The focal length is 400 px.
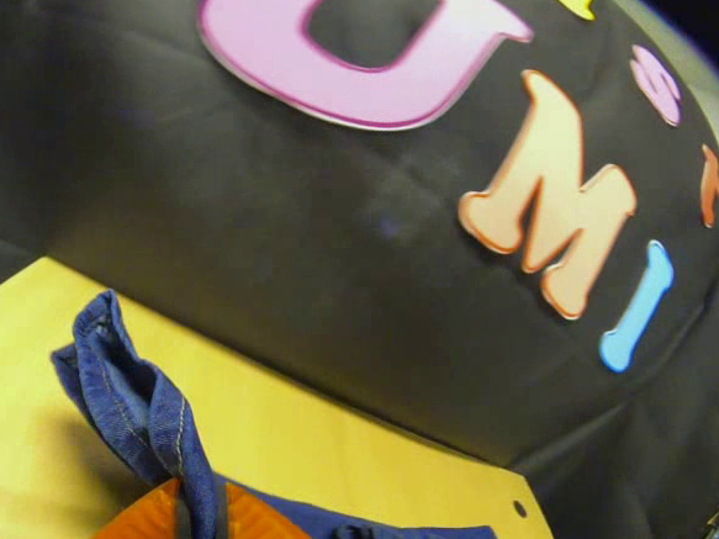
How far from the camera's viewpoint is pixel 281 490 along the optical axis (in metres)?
0.33

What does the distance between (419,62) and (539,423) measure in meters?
0.69

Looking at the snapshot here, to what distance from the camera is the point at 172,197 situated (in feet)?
1.26

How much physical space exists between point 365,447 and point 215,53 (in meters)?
0.57

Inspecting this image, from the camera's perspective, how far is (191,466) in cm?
10.8

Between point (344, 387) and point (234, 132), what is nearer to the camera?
point (234, 132)

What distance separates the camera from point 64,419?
0.23 m

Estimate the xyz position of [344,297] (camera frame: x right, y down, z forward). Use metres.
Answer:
(-0.017, 0.038, 0.473)

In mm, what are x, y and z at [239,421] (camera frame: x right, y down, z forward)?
(-123, 188, 386)

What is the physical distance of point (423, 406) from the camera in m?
0.58

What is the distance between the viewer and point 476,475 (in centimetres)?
62.6

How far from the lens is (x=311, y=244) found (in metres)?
0.44

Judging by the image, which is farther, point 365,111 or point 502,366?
point 502,366

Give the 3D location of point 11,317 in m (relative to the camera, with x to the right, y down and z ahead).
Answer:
(-0.344, 0.045, 0.280)

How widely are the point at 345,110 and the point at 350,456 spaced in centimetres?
45.6

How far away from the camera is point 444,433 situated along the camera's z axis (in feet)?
2.02

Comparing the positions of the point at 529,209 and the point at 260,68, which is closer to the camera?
the point at 260,68

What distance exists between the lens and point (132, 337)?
0.38 m

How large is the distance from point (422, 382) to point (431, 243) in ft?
0.77

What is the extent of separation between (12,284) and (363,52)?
48.6cm

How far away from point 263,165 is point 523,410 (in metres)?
0.61
